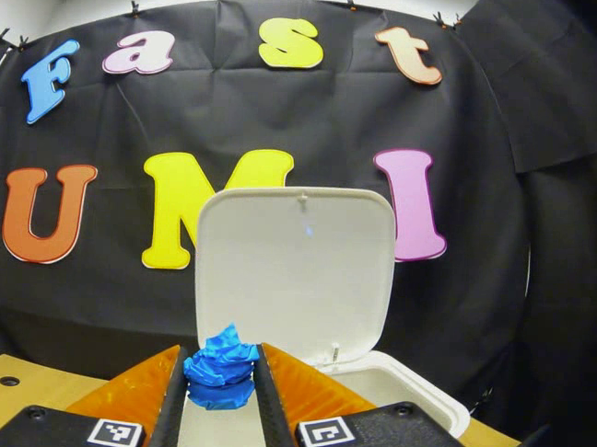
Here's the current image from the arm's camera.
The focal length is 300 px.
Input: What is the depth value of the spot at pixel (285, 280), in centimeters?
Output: 26.1 cm.
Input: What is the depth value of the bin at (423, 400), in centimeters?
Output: 17.0 cm.
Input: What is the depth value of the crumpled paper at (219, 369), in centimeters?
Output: 11.3 cm.
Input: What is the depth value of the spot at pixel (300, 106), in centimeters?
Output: 69.5 cm.
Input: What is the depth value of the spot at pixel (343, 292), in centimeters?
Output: 27.4 cm.
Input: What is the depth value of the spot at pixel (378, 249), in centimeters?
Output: 28.0 cm.
